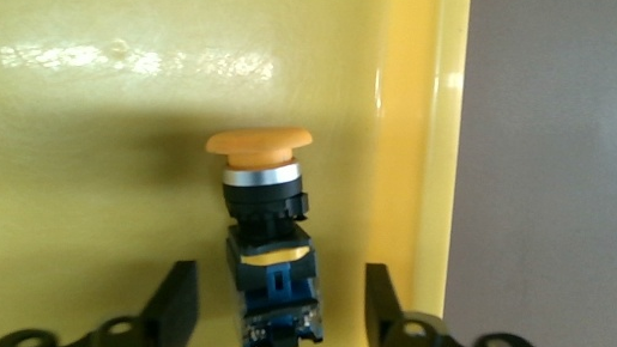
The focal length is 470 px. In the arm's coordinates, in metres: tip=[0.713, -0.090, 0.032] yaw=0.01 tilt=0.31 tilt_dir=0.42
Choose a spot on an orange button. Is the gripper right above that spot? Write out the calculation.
Orange button: pixel (266, 236)
Spot straight below the gripper: (284, 287)
Error right in the picture ~ -0.005 m
Error up in the picture ~ 0.019 m
Picture right, in the arm's axes = (cos(yaw), sin(yaw)) = (cos(0.01), sin(0.01)) = (1.000, 0.010)
Picture up, in the arm's axes = (-sin(yaw), cos(yaw)) = (-0.010, 1.000)
Move = error right * picture right + error up * picture up = -0.005 * (1.000, 0.010) + 0.019 * (-0.010, 1.000) = (-0.005, 0.019) m
Goal = tip + move = (0.713, -0.090) + (-0.005, 0.019) = (0.708, -0.071) m
Distance to move = sqrt((-0.005)**2 + 0.019**2) = 0.01965 m
Lined up (within 0.02 m)? 0.01965 < 0.02, so yes
